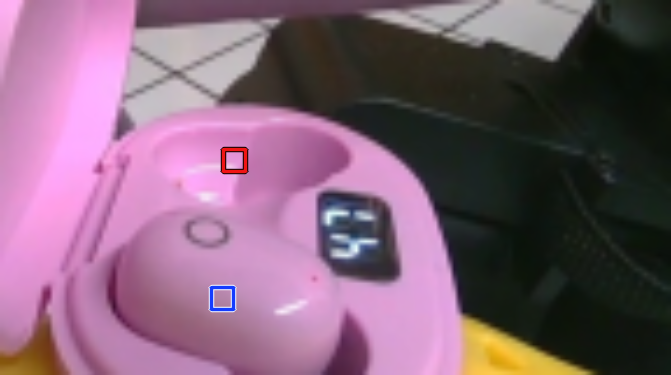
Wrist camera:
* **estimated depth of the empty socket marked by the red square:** 10.8 cm
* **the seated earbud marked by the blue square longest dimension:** 2.1 cm
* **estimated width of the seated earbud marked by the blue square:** 1.3 cm
